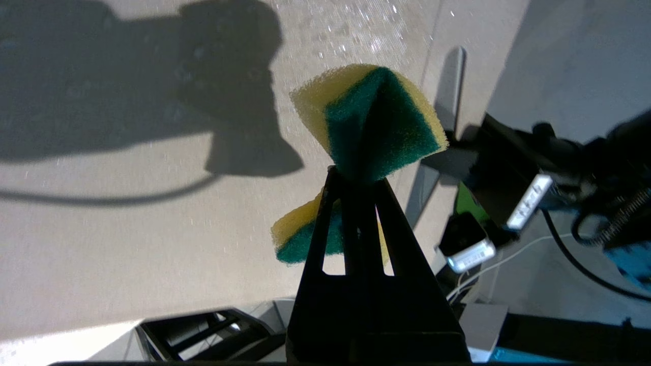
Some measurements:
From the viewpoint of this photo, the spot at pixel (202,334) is 773 mm away.
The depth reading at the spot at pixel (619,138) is 237 mm.
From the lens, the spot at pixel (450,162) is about 242 mm away.
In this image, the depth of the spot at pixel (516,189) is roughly 219 mm.
